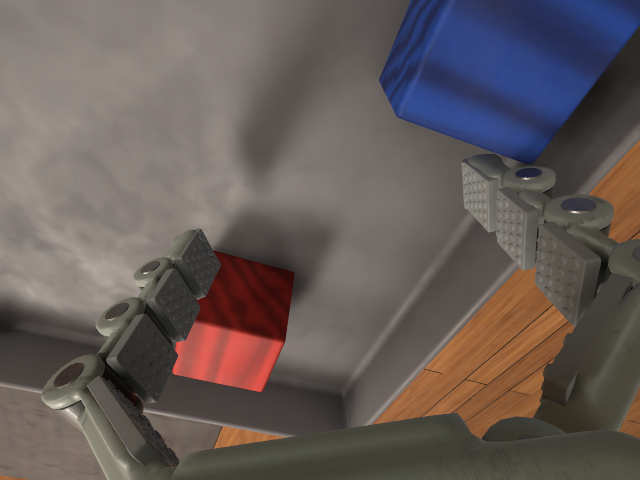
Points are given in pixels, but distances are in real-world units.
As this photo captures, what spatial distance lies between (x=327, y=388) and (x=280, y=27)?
0.28m

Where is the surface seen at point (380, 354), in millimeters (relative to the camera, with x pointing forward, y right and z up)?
(255, 47, -88)

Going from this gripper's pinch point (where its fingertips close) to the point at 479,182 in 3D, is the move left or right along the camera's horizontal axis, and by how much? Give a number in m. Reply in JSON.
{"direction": "right", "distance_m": 0.054}

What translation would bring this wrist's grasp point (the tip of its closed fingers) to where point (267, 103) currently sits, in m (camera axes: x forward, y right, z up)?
(0.004, -0.029, 0.053)

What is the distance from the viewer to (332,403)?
29.4 cm

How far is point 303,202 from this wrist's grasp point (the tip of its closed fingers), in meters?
0.04

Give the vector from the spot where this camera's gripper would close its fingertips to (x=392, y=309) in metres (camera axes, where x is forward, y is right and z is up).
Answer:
(0.086, 0.047, -0.060)

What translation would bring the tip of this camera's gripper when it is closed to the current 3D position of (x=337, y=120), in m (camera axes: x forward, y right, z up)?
(0.008, 0.004, 0.046)

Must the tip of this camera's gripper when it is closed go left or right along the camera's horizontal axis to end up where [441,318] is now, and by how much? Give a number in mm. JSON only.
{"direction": "right", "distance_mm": 66}

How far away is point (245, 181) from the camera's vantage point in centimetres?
17.8

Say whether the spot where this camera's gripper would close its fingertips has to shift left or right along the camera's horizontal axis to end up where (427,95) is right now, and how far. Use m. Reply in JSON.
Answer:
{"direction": "right", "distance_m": 0.028}

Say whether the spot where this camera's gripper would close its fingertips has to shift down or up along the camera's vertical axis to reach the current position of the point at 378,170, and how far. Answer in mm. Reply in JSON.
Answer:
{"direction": "up", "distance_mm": 26}

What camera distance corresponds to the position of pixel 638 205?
40.32 inches

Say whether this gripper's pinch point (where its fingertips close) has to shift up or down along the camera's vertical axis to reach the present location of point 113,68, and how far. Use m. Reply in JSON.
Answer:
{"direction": "up", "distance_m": 0.066}

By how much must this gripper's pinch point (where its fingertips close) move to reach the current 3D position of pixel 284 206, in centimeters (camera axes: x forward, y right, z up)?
(3.7, -2.5, 0.9)

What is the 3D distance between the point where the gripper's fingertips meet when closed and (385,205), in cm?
4.8

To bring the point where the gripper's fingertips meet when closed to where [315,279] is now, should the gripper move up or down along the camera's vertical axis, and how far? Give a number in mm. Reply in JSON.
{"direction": "down", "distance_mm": 37}

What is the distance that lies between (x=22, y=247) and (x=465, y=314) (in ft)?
0.89

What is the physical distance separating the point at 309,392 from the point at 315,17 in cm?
27.8

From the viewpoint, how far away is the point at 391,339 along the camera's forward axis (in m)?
0.24
